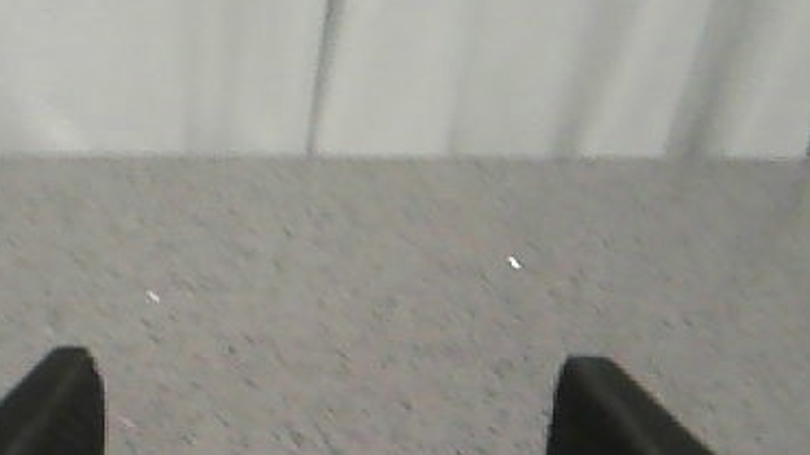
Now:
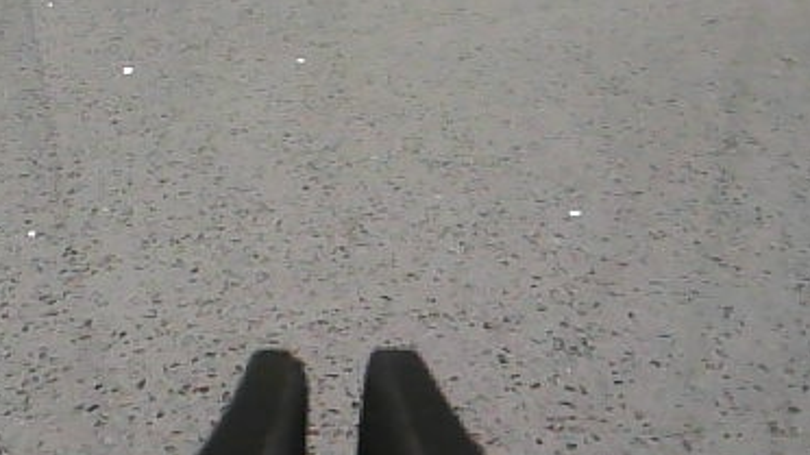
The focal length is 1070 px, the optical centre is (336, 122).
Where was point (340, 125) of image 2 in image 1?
out of view
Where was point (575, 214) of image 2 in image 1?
out of view
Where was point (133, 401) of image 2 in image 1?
out of view
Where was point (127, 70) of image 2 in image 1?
out of view
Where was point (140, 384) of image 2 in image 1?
out of view
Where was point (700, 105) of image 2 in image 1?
out of view
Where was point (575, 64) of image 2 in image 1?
hidden
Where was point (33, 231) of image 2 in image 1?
out of view
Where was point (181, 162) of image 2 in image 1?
out of view
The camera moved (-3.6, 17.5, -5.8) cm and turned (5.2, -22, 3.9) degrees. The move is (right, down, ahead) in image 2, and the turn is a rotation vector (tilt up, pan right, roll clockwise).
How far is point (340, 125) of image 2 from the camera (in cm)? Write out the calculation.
Match in image 1: out of view, so can't triangulate
Depth ≈ 39.5 cm
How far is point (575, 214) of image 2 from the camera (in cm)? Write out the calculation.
Match in image 1: out of view, so can't triangulate
Depth ≈ 33.1 cm
